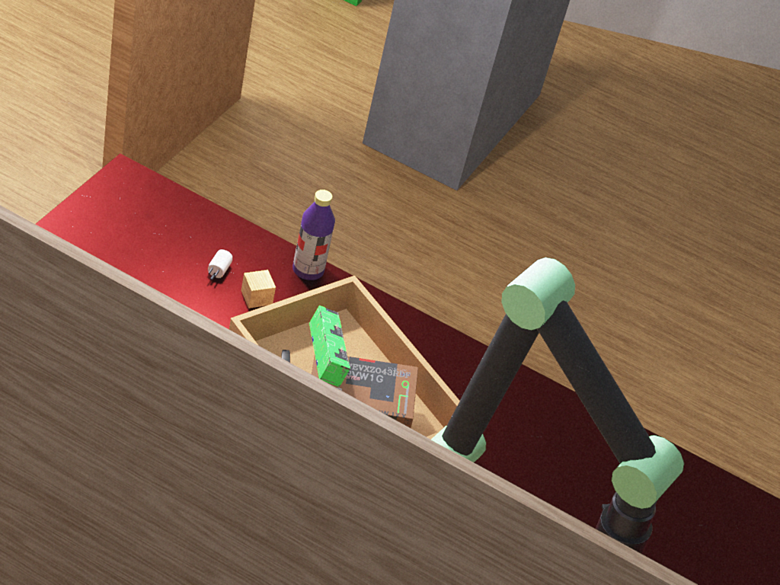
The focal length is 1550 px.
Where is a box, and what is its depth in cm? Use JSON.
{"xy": [329, 346], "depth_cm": 259.2}
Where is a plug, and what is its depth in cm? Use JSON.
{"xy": [219, 263], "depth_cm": 282.5}
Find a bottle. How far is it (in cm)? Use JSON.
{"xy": [314, 238], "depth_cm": 281.0}
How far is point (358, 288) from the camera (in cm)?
278.6
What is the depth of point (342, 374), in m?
2.567
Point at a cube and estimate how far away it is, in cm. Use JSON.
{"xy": [258, 289], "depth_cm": 277.8}
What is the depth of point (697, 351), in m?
4.013
